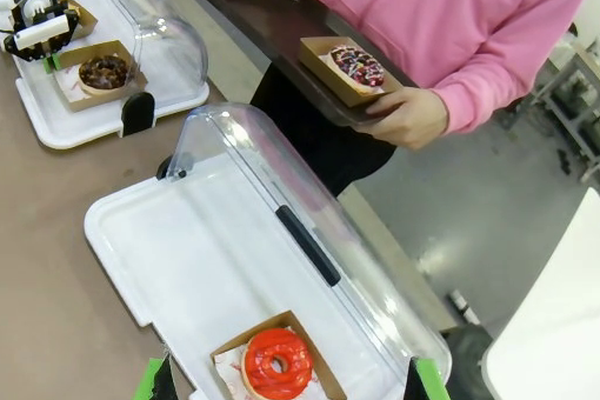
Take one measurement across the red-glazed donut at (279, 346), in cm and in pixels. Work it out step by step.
Physical size ≈ 8.9 cm
Edge pixels: (242, 364), (312, 364)
Size in the image = 312 - 242 = 70 px
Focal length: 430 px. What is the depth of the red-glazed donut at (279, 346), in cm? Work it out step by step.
Distance from the camera = focal length × physical size / size in the image = 430 × 8.9 / 70 = 54.7 cm
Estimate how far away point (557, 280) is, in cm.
94.1
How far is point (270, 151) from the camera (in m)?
0.46
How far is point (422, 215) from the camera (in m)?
2.25
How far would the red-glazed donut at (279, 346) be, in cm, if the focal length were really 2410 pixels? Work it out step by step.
Distance from the camera = focal length × physical size / size in the image = 2410 × 8.9 / 70 = 306.4 cm
